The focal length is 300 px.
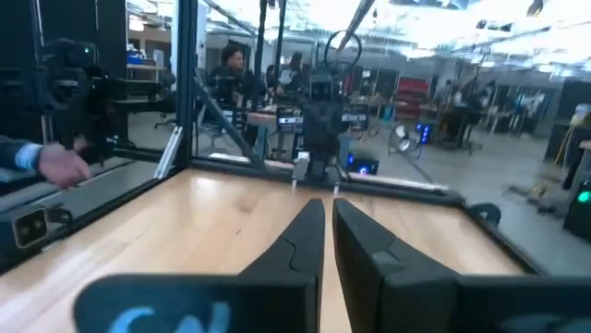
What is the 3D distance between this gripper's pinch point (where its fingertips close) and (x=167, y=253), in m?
0.388

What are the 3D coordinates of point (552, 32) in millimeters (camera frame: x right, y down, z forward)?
(3243, -1684, 3717)

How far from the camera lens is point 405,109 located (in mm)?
4167

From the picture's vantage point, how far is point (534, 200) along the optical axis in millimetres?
3423

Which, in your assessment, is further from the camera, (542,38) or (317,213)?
(542,38)

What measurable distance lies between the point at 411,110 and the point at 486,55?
1161 millimetres

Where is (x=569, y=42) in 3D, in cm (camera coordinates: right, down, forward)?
(341.1, -155.1, 367.9)

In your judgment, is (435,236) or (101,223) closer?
(101,223)

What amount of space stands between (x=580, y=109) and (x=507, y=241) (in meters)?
3.795

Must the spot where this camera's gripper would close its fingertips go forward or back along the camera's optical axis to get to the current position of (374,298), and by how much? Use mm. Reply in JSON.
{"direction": "back", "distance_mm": 45}

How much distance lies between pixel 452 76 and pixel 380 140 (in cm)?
125.7

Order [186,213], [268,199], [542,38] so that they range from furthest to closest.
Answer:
[542,38] > [268,199] > [186,213]

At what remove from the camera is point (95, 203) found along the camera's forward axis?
548mm

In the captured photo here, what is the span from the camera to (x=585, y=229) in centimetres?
261.5

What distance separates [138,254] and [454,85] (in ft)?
14.862

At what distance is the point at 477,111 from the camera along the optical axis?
4108 millimetres

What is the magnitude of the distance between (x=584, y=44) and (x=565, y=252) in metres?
2.856

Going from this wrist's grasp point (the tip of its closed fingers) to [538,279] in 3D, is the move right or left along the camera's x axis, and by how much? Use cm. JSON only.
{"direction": "right", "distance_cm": 1.9}

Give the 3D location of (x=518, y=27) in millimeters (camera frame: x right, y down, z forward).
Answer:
(2875, -1789, 3787)

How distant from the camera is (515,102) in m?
4.005

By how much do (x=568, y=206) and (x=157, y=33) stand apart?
460.6 centimetres

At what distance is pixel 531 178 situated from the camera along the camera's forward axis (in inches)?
154.80

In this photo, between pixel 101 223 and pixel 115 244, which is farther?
pixel 101 223

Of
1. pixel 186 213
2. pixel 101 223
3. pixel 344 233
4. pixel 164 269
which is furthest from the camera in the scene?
pixel 186 213

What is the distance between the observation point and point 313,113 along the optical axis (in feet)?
1.881

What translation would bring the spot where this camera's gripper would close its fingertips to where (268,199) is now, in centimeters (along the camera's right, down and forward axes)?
(-6.5, 5.1, 56.6)

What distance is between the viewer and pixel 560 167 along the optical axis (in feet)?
11.852
